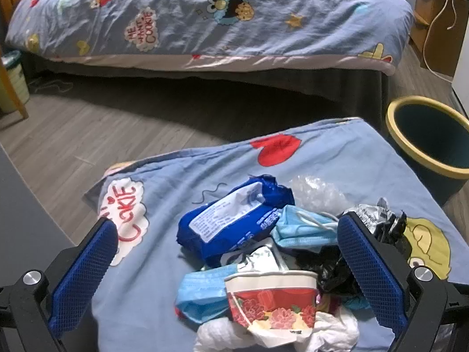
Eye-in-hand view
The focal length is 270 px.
Operator: A speaker who always confuses left and right asks for 'the left one' of the blue face mask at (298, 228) and the blue wet-wipe packet at (217, 228) in this picture. Which do they actually want, the blue wet-wipe packet at (217, 228) or the blue face mask? Format: JSON
Robot: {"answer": "the blue face mask"}
Operator: If this photo were flipped left-to-right, would the blue wet-wipe packet at (217, 228) be to the right or left of the blue face mask? Format: JSON
Robot: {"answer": "right"}
